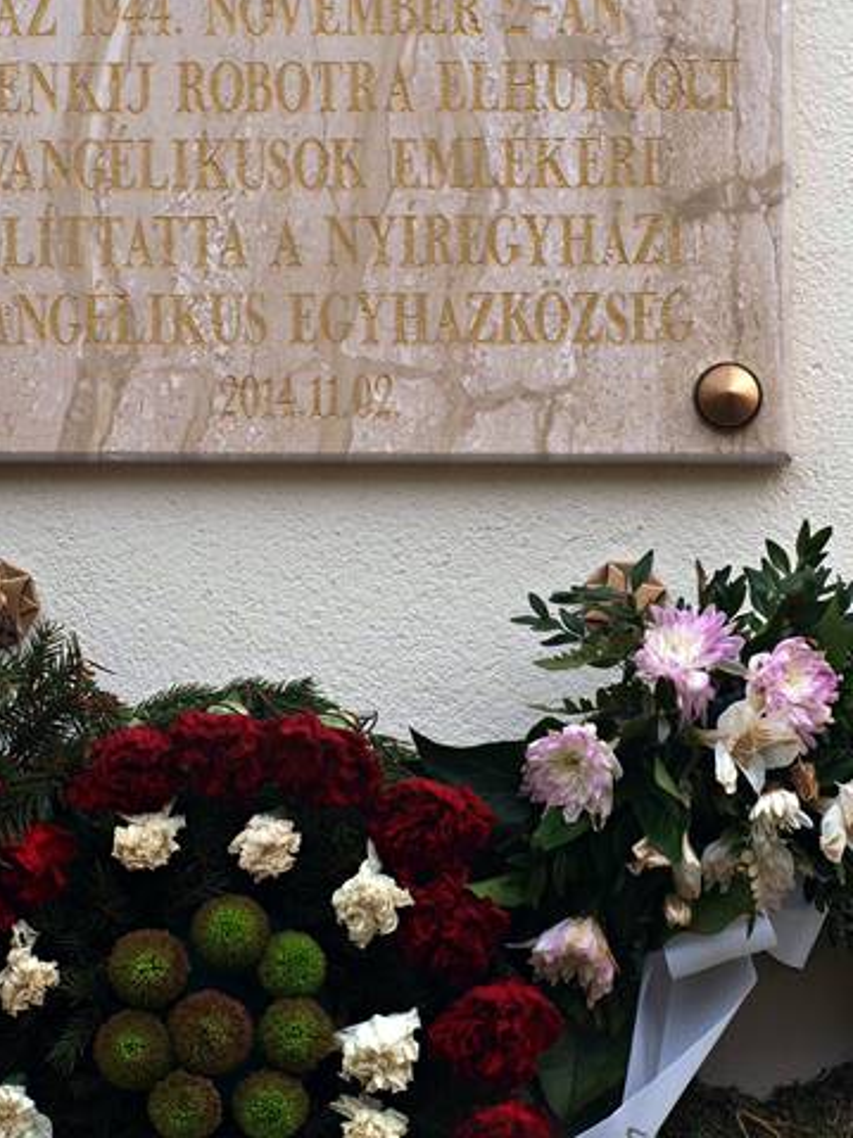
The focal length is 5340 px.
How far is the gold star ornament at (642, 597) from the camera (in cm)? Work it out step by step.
Edge pixels: (587, 585), (665, 586)
True span ~ 4.9 cm
Span in the image = sqrt((665 - 587)**2 + (586 - 585)**2) = 78 px
Depth = focal length * true span / span in the image = 5340 * 4.9 / 78 = 335.5 cm
